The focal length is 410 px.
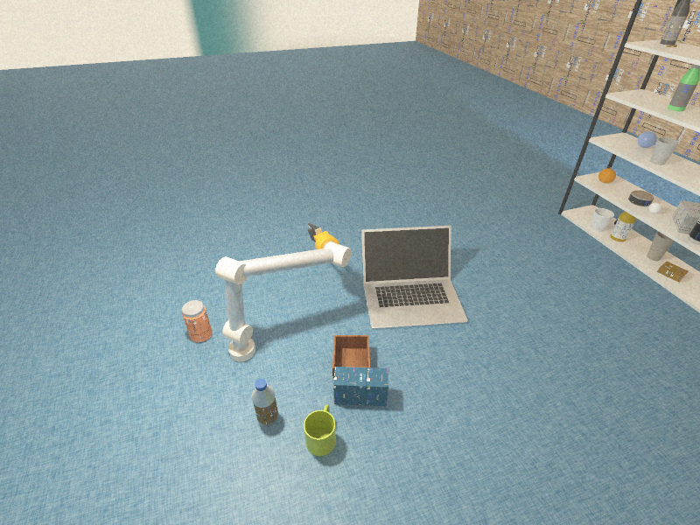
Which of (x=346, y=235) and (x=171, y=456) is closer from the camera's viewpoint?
(x=171, y=456)

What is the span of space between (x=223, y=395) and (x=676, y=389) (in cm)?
138.1

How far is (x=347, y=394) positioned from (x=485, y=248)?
985 millimetres

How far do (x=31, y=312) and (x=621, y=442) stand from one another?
197.5 cm

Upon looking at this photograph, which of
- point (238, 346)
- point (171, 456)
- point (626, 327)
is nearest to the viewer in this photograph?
point (171, 456)

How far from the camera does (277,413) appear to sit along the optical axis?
1.17 m

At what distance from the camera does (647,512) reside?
995 millimetres

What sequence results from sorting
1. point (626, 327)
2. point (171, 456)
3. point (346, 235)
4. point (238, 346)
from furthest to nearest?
point (346, 235)
point (626, 327)
point (238, 346)
point (171, 456)

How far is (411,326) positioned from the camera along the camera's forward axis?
145.7 cm

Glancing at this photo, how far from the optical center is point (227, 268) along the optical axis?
116.0 cm

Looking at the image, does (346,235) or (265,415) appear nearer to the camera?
(265,415)

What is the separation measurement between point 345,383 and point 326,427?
0.427 ft

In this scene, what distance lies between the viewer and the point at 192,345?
1.40 m

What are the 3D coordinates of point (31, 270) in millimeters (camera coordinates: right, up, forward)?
(-1313, -34, 1699)

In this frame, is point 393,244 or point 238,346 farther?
point 393,244

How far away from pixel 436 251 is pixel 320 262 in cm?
55.6

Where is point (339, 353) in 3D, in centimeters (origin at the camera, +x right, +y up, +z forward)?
(-3.6, -30.0, 136.6)

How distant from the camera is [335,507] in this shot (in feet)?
3.29

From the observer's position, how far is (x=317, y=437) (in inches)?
44.75

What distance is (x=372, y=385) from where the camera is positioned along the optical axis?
3.807 ft

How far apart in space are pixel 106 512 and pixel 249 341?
563 millimetres

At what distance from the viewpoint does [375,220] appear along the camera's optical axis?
200.9 centimetres

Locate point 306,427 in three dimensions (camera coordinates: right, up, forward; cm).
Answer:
(-11.6, -44.3, 110.9)
